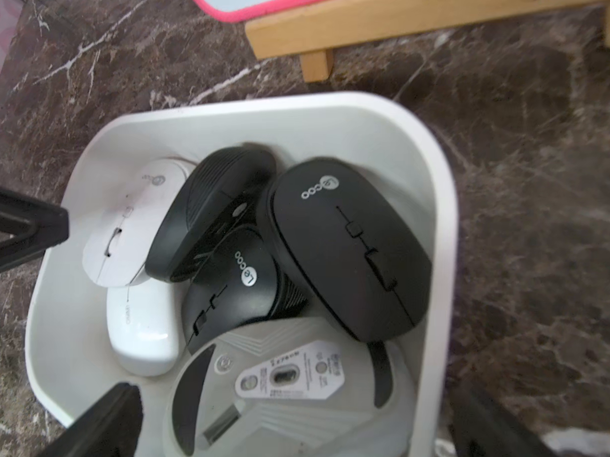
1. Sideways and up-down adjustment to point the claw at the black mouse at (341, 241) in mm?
right 22 millimetres, up 11 millimetres
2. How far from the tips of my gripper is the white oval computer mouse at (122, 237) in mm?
approximately 159 millimetres
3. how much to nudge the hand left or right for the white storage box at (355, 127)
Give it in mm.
right 27 millimetres
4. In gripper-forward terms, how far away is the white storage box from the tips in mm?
approximately 83 millimetres
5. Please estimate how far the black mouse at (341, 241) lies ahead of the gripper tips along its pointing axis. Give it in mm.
approximately 64 millimetres
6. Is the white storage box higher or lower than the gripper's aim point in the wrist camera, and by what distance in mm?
up 53 millimetres
